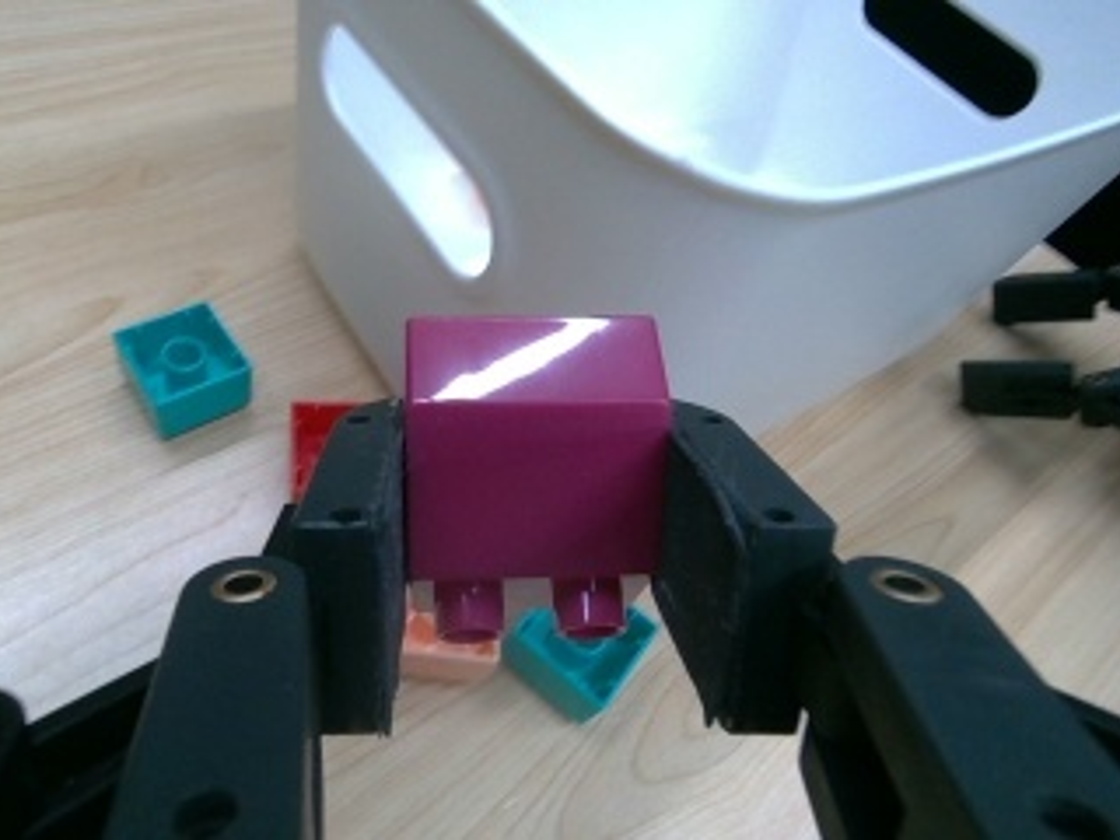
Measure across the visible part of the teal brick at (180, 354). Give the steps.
Physical size ≈ 3.8 cm
Edges: (161, 316), (214, 422)
Size in pixels = √((214 - 161)² + (422 - 316)²) = 119 px
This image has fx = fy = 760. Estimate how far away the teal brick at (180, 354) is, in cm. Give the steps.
Depth = focal length · physical size / size in pixels = 760 · 3.8 / 119 = 24.3 cm
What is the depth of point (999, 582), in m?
0.28
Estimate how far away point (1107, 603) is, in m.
0.29
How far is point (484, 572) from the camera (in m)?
0.10
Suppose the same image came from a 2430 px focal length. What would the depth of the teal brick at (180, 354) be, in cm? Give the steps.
Depth = focal length · physical size / size in pixels = 2430 · 3.8 / 119 = 77.6 cm
